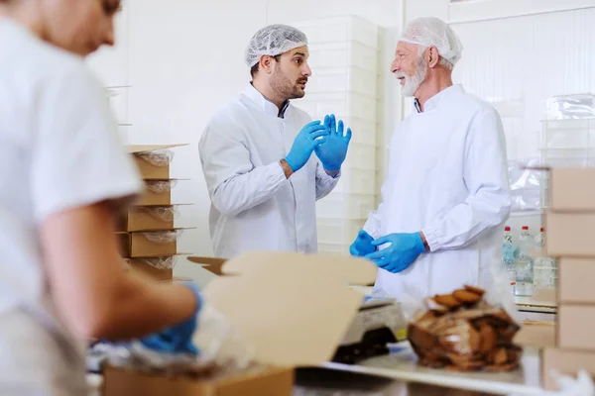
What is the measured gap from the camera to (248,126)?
2711 mm

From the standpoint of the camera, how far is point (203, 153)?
2660mm

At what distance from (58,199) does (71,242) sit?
0.14ft

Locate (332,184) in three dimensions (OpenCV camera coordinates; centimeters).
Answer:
(15, -6, 292)

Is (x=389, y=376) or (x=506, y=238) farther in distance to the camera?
(x=506, y=238)

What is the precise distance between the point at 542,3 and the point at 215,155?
1998 mm

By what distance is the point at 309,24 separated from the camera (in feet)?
12.5

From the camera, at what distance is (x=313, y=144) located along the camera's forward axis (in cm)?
257

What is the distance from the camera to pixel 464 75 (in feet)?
12.2

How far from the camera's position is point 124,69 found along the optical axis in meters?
4.69

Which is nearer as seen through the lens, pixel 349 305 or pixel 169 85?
pixel 349 305

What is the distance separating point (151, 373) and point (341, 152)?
192 cm

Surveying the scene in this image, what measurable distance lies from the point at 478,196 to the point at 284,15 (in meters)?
2.36

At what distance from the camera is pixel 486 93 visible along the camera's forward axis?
367 cm

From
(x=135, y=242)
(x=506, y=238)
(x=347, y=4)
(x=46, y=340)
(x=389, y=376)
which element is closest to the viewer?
(x=46, y=340)

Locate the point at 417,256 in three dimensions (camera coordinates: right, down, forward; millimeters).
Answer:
(420, 205, 2404)

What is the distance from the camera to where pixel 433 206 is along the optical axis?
2412 mm

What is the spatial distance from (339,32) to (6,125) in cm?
315

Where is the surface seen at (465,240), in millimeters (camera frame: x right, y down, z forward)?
(555, 139, 2279)

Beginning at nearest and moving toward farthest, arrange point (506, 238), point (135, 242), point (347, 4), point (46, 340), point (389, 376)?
point (46, 340)
point (389, 376)
point (135, 242)
point (506, 238)
point (347, 4)

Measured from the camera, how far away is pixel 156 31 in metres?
4.63

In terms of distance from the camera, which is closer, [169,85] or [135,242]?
[135,242]

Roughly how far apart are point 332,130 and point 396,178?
13.5 inches
